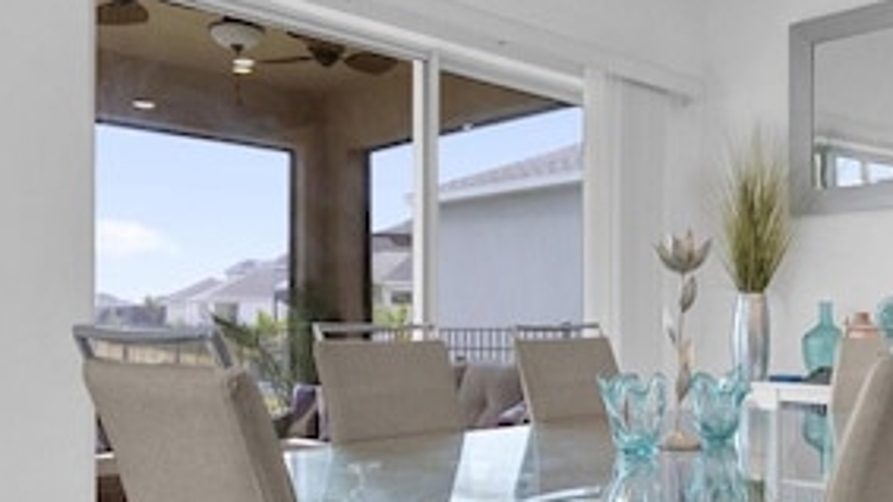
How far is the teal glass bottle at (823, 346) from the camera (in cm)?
386.9
